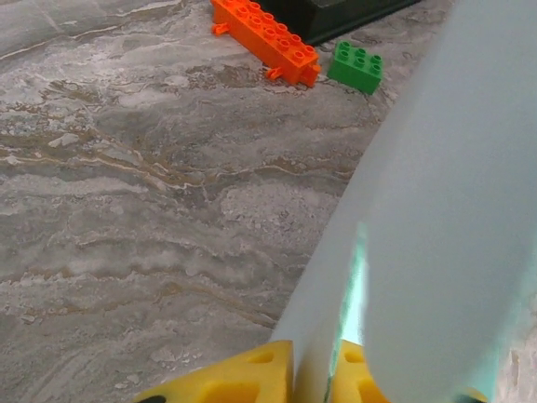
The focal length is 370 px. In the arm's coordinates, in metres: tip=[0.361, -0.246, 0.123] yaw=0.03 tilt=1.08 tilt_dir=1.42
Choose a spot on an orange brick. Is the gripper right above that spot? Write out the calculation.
Orange brick: at (265, 38)
Going straight down, the gripper lands at: (307, 361)
Offset right in the picture ≈ -0.013 m
Offset up in the picture ≈ 0.280 m
Picture right, in the arm's axes = (cos(yaw), sin(yaw)) = (cos(0.03), sin(0.03)) = (1.000, 0.030)
Picture up, in the arm's axes = (-sin(yaw), cos(yaw)) = (-0.030, 1.000)
Move = offset right × picture right + offset up × picture up = -0.013 × (1.000, 0.030) + 0.280 × (-0.030, 1.000) = (-0.021, 0.280) m
Goal = tip + move = (0.361, -0.246) + (-0.021, 0.280) = (0.340, 0.034) m
Distance to move = √((-0.021)² + 0.280²) = 0.281 m
Lined up (within 0.02 m)? 0.281 ≥ 0.02, so no
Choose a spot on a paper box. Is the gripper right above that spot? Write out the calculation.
Paper box: at (465, 187)
Going straight down, the gripper lands at: (307, 361)
Offset right in the picture ≈ 0.007 m
Offset up in the picture ≈ 0.013 m
Picture right, in the arm's axes = (cos(yaw), sin(yaw)) = (cos(0.03), sin(0.03)) = (1.000, 0.030)
Picture up, in the arm's axes = (-sin(yaw), cos(yaw)) = (-0.030, 1.000)
Move = offset right × picture right + offset up × picture up = 0.007 × (1.000, 0.030) + 0.013 × (-0.030, 1.000) = (0.007, 0.013) m
Goal = tip + move = (0.361, -0.246) + (0.007, 0.013) = (0.368, -0.233) m
Distance to move = √(0.007² + 0.013²) = 0.015 m
Lined up (within 0.02 m)? 0.015 < 0.02, so yes
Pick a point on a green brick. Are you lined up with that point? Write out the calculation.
Green brick: at (355, 67)
Going straight down, the gripper lands at: (307, 361)
Offset right in the picture ≈ 0.071 m
Offset up in the picture ≈ 0.279 m
Picture right, in the arm's axes = (cos(yaw), sin(yaw)) = (cos(0.03), sin(0.03)) = (1.000, 0.030)
Picture up, in the arm's axes = (-sin(yaw), cos(yaw)) = (-0.030, 1.000)
Move = offset right × picture right + offset up × picture up = 0.071 × (1.000, 0.030) + 0.279 × (-0.030, 1.000) = (0.063, 0.281) m
Goal = tip + move = (0.361, -0.246) + (0.063, 0.281) = (0.424, 0.035) m
Distance to move = √(0.063² + 0.281²) = 0.288 m
Lined up (within 0.02 m)? 0.288 ≥ 0.02, so no
